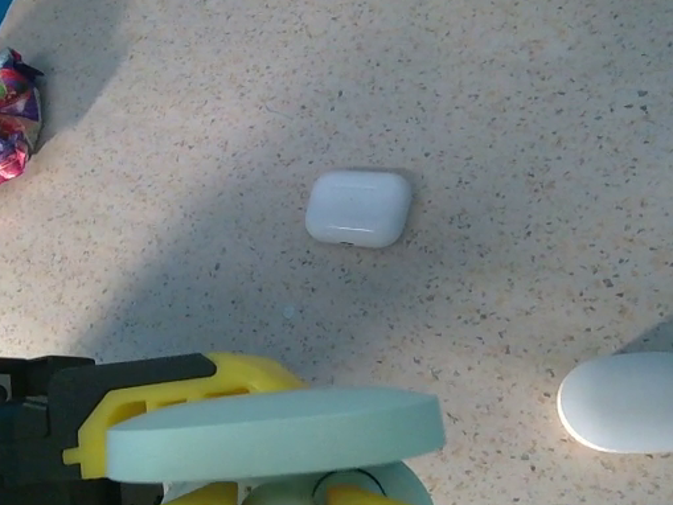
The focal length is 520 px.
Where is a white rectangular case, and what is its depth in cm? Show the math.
Position in the image: (358, 208)
Edge pixels: (308, 202), (408, 213)
Size in the image = sqrt((408 - 308)**2 + (213 - 202)**2) = 101 px
Physical size ~ 5.9 cm
Distance = focal length * physical size / size in the image = 520 * 5.9 / 101 = 30.4 cm
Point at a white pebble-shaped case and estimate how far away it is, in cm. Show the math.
Position in the image: (631, 399)
Edge pixels: (626, 353), (626, 452)
Size in the image = 452 - 353 = 99 px
Physical size ~ 4.1 cm
Distance = focal length * physical size / size in the image = 520 * 4.1 / 99 = 21.5 cm
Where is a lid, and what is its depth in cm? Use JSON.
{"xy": [275, 432], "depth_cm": 7.5}
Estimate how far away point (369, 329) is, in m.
0.291
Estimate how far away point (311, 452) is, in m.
0.073
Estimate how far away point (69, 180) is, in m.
0.434
